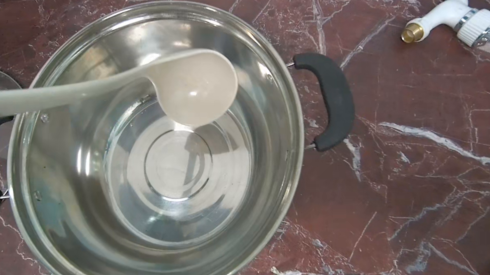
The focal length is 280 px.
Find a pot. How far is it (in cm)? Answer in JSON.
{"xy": [149, 203], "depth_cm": 33.9}
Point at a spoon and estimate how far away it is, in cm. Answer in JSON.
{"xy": [193, 76], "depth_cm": 28.2}
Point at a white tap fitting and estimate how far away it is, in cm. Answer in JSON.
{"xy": [476, 25], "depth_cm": 33.9}
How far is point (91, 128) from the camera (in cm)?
32.9
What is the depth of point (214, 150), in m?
0.35
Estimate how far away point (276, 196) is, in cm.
22.8
